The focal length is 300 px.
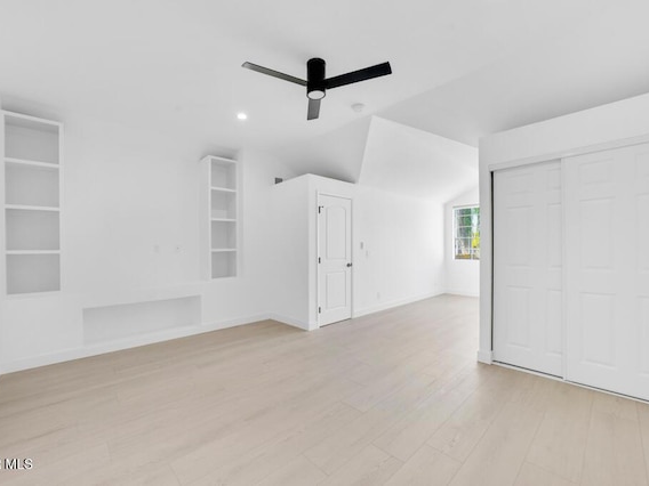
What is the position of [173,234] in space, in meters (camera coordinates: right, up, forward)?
(-2.27, 0.13, 4.41)

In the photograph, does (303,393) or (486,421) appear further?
(303,393)

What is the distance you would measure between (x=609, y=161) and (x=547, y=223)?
2.17ft

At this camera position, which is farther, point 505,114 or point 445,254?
point 445,254

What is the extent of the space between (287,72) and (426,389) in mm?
3144

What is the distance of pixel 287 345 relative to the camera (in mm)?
3870

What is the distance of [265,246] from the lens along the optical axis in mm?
5235

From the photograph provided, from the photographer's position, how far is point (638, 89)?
2.81 m

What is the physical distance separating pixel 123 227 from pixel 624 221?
5.40 m

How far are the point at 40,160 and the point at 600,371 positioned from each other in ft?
20.3

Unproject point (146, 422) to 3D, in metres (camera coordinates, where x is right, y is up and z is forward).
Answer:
(-1.32, -1.33, 2.17)

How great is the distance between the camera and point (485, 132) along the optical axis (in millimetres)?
3827

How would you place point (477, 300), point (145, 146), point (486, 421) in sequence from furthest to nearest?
point (477, 300) → point (145, 146) → point (486, 421)

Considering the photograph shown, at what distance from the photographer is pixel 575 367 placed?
9.19ft

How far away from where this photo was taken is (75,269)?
143 inches

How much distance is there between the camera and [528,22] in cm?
218

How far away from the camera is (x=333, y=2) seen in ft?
6.45

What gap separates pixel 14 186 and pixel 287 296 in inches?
145

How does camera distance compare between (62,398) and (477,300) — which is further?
(477,300)

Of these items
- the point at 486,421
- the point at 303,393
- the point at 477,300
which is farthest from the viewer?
the point at 477,300

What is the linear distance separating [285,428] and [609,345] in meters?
2.80

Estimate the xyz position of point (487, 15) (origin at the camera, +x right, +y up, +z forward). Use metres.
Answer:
(1.10, 1.55, 2.09)

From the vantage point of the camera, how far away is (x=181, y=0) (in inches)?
75.0
